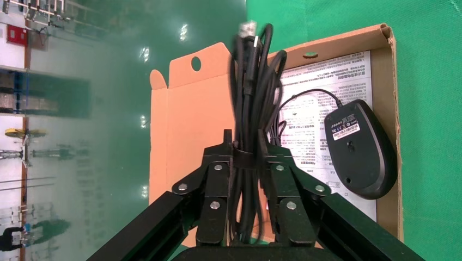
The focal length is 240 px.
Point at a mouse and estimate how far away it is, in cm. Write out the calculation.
Location: (360, 147)
Edge pixels: (340, 106), (381, 197)
Apparent size = √((381 − 340)² + (197 − 106)²) = 100 px
Actual size ≈ 10.6 cm
Depth = focal length × actual size / apparent size = 240 × 10.6 / 100 = 25.4 cm
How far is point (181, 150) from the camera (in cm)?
47.8
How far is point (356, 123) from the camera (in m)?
0.258
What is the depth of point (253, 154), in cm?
15.6
